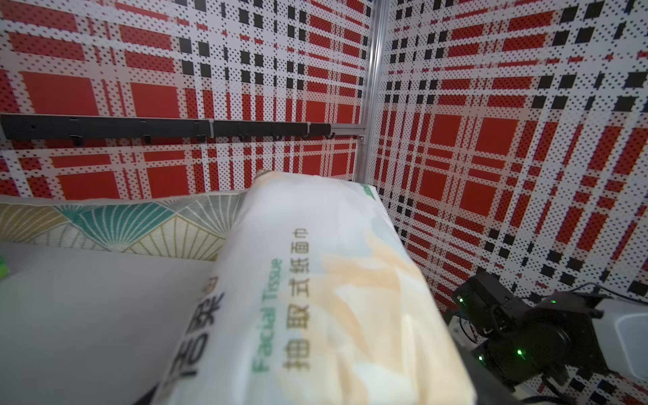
Prompt: Tell me which of the spot at 515,23 and the spot at 65,293 sits nearer to the lens. Tell me briefly.
Response: the spot at 65,293

Prompt: Any idea how far the spot at 149,85 is from the spot at 432,28, in m? Tell me briefly.
Response: Looks like 0.646m.

Prompt: distance from camera to the spot at 325,127, in m? Tell me briefly.
Response: Somewhere near 0.636m.

Prompt: Would the spot at 149,85 be more than 0.2m from the camera in this shot?
Response: Yes.

